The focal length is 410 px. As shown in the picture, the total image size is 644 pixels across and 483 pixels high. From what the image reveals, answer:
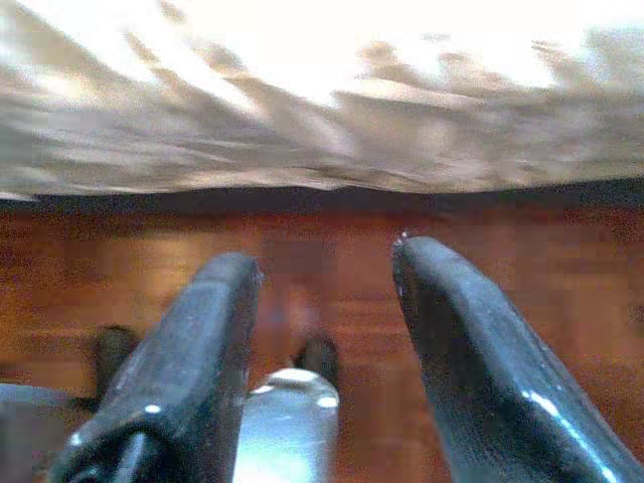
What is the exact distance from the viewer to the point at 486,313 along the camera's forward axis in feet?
0.212

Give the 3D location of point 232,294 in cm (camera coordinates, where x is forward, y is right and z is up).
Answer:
(7.3, -1.5, -1.0)

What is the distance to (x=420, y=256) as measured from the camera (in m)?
0.087

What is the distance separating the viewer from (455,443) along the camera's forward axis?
0.228 feet

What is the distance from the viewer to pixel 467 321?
0.213 ft

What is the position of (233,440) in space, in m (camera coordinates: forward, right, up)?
(0.075, -0.016, -0.038)

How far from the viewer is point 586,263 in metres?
0.875

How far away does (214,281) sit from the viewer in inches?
2.98

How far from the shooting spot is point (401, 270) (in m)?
0.095

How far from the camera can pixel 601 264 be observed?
0.876 meters

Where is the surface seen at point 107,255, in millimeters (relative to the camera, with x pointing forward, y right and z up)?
(861, -451, -34)

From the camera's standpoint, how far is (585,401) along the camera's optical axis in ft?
0.197
